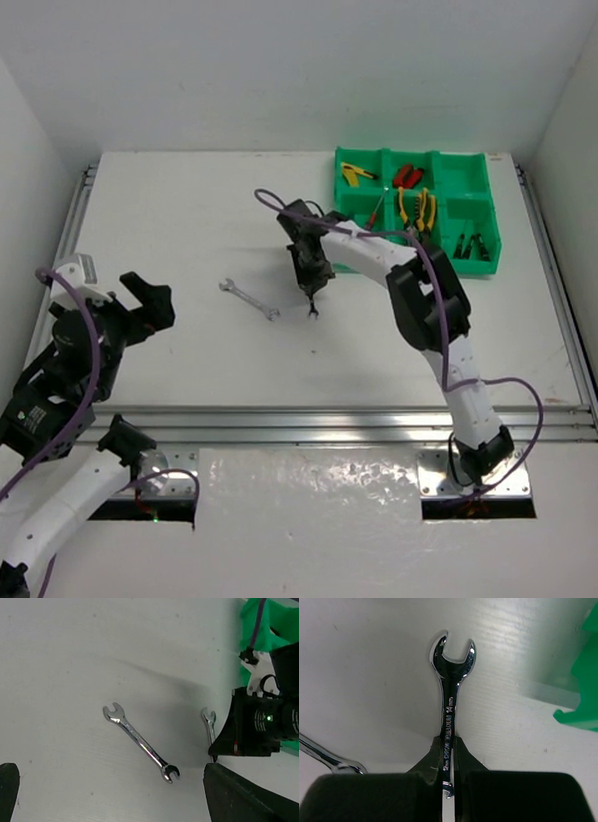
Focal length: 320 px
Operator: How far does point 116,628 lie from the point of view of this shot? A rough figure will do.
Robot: Approximately 0.56 metres.
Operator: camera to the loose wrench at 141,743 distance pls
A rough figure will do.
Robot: Approximately 0.48 metres.
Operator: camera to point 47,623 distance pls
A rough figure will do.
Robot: Approximately 0.50 metres.
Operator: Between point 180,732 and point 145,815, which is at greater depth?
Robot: Point 180,732.
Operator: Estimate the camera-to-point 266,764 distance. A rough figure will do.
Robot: Approximately 0.58 metres.
